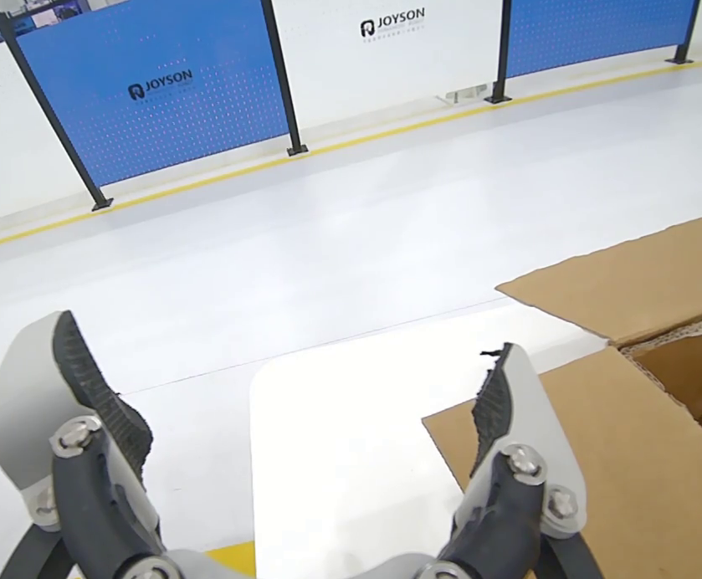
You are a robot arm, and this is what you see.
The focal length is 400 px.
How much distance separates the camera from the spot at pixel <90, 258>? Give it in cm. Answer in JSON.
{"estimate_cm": 202.1}
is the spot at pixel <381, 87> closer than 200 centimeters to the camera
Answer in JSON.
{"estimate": false}
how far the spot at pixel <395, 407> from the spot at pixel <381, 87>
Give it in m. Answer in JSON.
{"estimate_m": 2.697}
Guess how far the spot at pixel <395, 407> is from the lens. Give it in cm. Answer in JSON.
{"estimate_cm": 42.2}
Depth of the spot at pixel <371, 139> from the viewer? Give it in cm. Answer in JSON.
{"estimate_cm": 278.9}
